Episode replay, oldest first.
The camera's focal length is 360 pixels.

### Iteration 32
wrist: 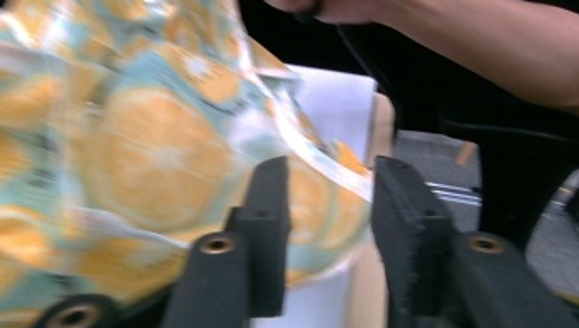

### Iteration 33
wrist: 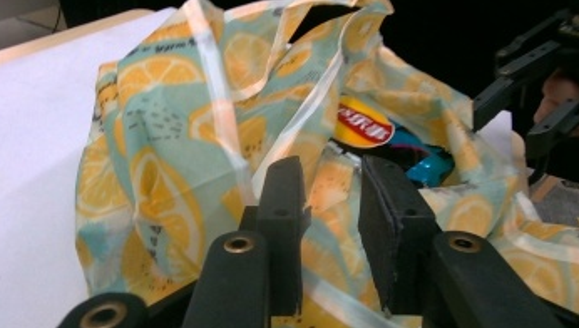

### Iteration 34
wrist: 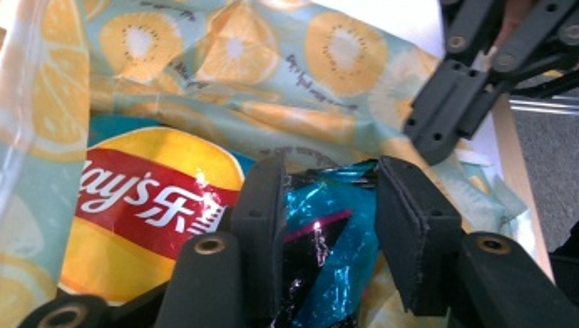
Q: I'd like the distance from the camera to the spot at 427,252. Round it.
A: around 7 cm
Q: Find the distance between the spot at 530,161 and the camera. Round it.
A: around 107 cm
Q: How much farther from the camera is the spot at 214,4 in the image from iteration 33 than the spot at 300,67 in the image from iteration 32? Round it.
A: 90 cm
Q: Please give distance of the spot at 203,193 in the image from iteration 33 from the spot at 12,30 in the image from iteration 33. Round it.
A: around 203 cm
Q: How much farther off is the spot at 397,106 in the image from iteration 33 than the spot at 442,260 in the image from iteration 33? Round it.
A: around 20 cm
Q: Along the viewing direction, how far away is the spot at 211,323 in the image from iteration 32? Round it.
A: around 5 cm
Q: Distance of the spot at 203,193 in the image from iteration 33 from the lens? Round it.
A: around 15 cm
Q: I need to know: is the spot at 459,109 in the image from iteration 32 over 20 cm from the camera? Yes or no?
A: yes
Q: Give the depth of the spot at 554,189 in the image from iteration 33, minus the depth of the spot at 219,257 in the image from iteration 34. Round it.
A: 140 cm
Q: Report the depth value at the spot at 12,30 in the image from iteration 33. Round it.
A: around 166 cm
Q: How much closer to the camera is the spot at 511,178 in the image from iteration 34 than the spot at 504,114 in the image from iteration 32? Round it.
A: 17 cm
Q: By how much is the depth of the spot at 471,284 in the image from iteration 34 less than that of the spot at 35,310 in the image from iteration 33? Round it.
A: 14 cm
